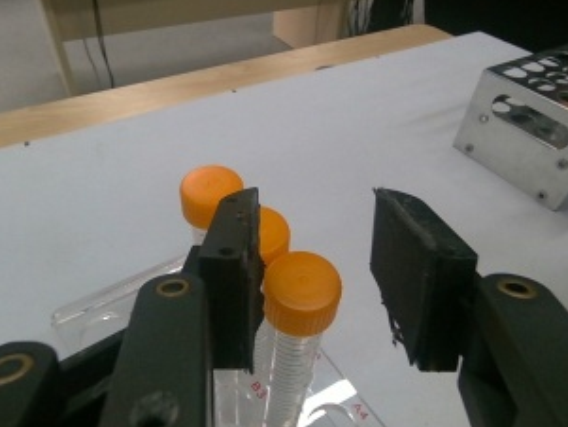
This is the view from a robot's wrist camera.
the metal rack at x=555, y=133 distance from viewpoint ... 30.9cm
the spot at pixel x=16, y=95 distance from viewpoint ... 170.3cm
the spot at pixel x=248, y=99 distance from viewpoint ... 41.8cm
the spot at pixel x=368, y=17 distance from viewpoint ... 148.4cm
